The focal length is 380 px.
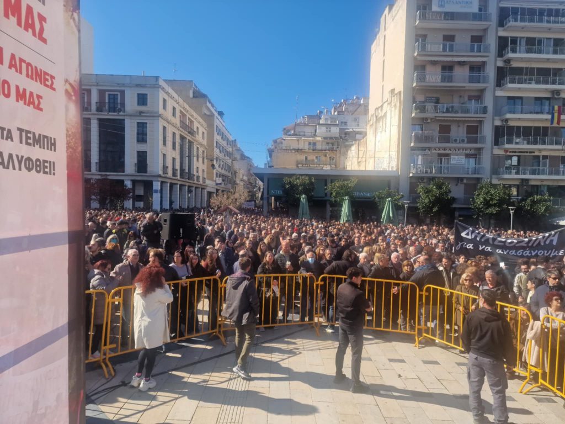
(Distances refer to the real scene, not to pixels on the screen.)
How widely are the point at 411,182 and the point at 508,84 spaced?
473 inches

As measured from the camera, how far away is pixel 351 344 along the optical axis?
503 centimetres

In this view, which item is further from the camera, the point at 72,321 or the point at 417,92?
the point at 417,92

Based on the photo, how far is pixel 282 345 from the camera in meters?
6.60

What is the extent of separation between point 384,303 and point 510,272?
13.9ft

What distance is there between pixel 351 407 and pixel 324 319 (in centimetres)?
327

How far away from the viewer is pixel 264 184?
37.4 metres

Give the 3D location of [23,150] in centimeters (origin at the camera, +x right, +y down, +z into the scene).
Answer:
(-88, -21, 129)

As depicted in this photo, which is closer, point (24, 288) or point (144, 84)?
point (24, 288)

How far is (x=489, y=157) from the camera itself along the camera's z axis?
1378 inches

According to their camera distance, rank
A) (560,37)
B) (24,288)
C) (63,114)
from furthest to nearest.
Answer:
1. (560,37)
2. (63,114)
3. (24,288)

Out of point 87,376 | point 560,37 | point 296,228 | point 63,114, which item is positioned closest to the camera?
point 63,114

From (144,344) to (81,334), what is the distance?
126 inches

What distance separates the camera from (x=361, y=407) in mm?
4625

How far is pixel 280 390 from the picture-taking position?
498 cm

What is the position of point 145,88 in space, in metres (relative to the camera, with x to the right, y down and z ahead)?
(-14.15, -12.83, 39.56)

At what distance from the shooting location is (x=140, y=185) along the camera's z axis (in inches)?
1631

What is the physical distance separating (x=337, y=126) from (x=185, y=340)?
2452 inches

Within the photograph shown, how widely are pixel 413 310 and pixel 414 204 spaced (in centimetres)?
2981

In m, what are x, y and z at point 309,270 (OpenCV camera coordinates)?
(0.55, 1.17, 7.65)

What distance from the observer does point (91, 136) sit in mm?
39344

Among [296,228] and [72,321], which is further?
[296,228]

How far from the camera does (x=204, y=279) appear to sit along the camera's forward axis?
6.76 meters
